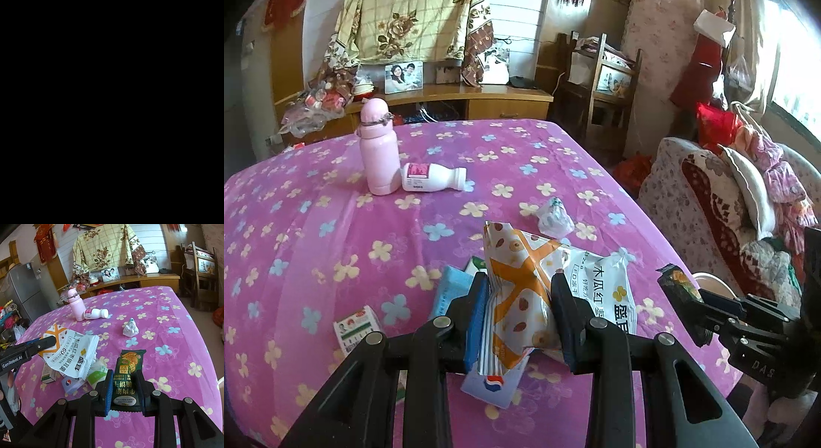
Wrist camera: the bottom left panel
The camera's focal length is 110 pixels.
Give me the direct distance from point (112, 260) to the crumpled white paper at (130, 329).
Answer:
around 147 centimetres
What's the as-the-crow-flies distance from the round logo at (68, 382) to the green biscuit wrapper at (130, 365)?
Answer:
around 20 centimetres
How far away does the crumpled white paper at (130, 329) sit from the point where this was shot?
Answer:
around 32 centimetres
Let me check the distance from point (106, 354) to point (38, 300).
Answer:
around 203 centimetres
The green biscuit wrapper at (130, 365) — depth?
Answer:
around 11 centimetres
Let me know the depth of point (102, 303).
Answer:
around 63 centimetres
